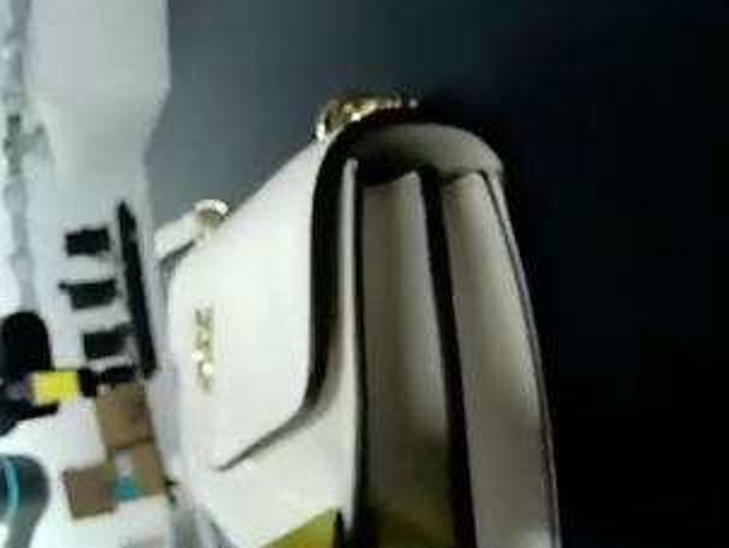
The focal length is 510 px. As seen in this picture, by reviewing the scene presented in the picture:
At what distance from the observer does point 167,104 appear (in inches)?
20.33

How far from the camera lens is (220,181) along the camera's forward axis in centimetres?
34.9

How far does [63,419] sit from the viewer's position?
225.8cm

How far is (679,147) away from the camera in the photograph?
78mm

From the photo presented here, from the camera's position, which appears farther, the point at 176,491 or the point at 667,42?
the point at 176,491

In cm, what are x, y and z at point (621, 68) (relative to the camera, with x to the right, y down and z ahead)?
(5.0, -4.1, 8.5)

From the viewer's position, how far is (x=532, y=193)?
0.11m

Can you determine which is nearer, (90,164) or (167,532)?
(90,164)

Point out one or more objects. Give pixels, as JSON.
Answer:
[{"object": "bag", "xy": [388, 344]}]

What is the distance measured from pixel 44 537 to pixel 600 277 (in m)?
3.09

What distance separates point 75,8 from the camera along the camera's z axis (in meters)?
0.43

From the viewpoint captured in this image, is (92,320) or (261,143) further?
(92,320)

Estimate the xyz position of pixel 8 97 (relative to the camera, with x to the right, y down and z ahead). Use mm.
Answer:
(-1528, -808, 1735)

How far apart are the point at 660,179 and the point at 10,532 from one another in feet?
2.37

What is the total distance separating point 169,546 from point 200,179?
2811 mm

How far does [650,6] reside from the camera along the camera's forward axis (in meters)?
0.08

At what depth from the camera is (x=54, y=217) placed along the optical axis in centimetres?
246.1

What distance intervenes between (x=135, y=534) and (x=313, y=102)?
295.4 cm
